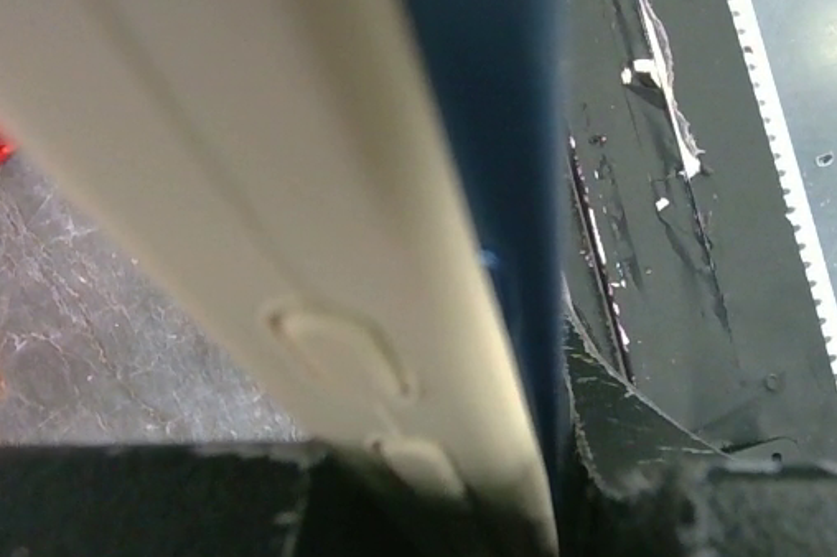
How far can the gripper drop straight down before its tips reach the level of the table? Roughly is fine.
0.24 metres.

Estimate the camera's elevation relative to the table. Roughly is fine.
0.39 metres.

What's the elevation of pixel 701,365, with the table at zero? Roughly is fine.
0.00 metres.

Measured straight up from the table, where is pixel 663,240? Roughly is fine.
0.00 metres.

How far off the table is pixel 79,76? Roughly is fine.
0.35 metres.

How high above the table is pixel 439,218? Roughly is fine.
0.34 metres.

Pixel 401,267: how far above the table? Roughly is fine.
0.34 metres.

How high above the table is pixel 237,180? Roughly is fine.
0.35 metres.

